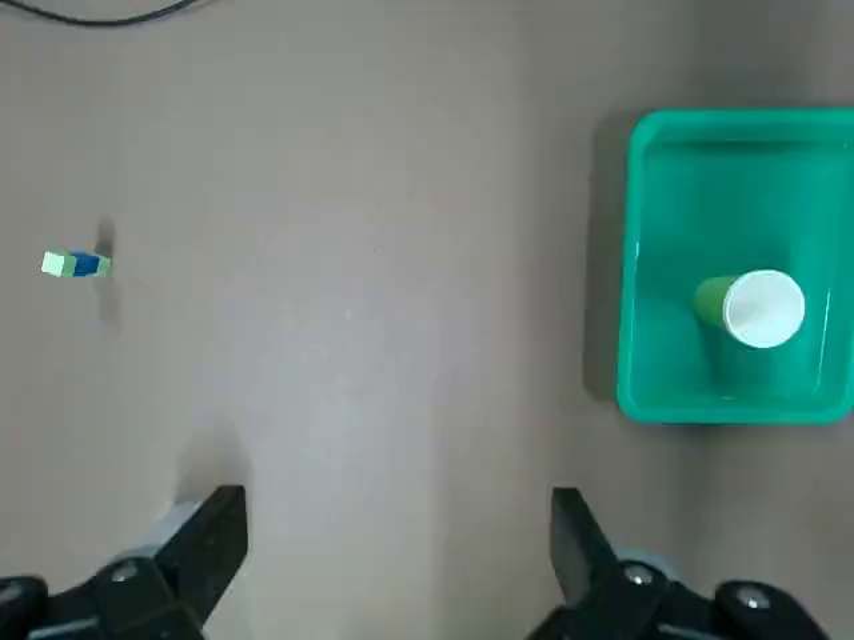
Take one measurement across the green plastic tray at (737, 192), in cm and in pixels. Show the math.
Actual span ≈ 32.7 cm
Opposite edges: (735, 111), (735, 421)
Apparent span = 421 - 111 = 310 px
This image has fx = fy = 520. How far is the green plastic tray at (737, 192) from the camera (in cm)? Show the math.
Depth = focal length × actual span / apparent span = 520 × 32.7 / 310 = 54.9 cm
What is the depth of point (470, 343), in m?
0.594
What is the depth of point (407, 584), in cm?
63.9
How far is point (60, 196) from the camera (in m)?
0.588
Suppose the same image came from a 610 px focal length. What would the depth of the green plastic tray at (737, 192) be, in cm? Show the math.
Depth = focal length × actual span / apparent span = 610 × 32.7 / 310 = 64.3 cm
